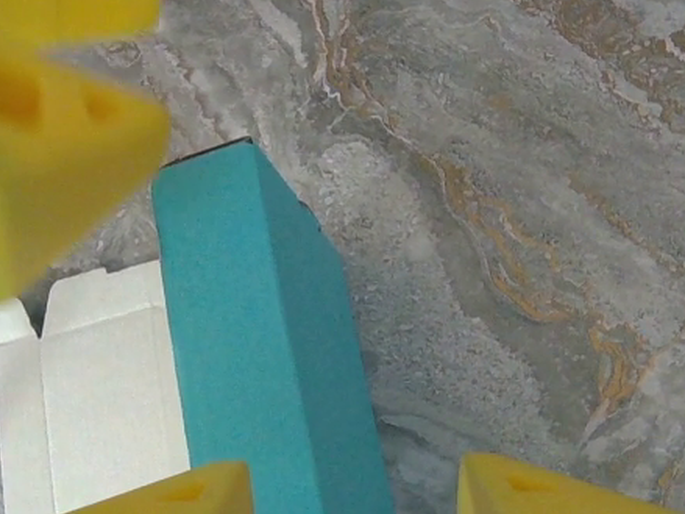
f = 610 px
- Find out if point (208, 89) is farther than 0.72 m from the camera
Write 1 for yes and 0 for no.
- 0
- I want to know how far the blue wall @ (269, 396) is from the camera.
- Roughly 0.137 m
- How distant is point (423, 130) from the blue wall @ (269, 396)?
- Roughly 0.174 m
- Determine whether point (236, 280) is positioned at a distance of less than 0.22 m from the camera. Write 1 for yes and 0 for no.
- 1
- Relative to the camera, is point (53, 117) farther off than point (423, 130)? Write 1 for yes and 0 for no.
- 0
